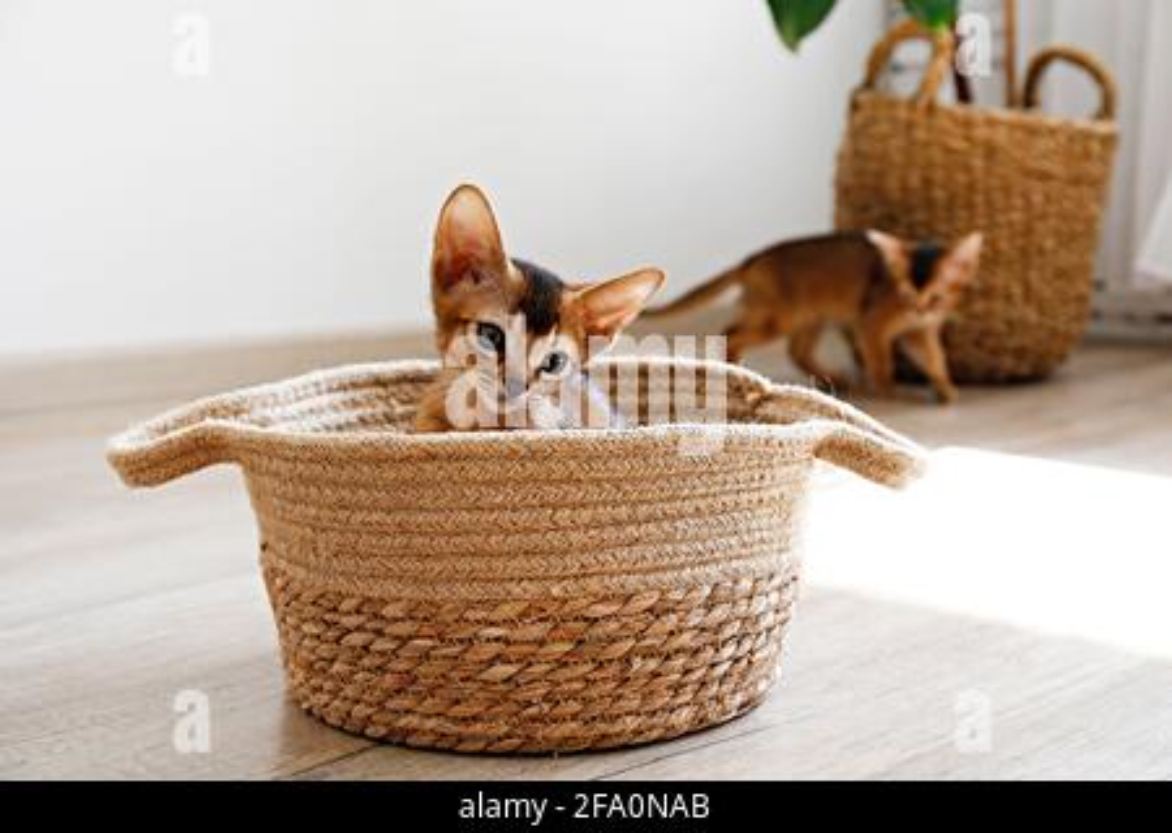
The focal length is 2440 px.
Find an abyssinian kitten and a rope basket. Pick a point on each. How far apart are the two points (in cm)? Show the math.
Abyssinian kitten: pixel (850, 300), depth ≈ 202.1 cm
Rope basket: pixel (524, 547), depth ≈ 103.5 cm
Gap across the image ≈ 28.8 cm
Depth gap = 202.1 − 103.5 = 98.6 cm
Distance = √(gap across the image² + depth gap²) = √(28.8² + 98.6²) = 102.7 cm
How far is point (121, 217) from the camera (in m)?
1.94
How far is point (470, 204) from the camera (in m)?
1.09
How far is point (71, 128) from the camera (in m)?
1.89
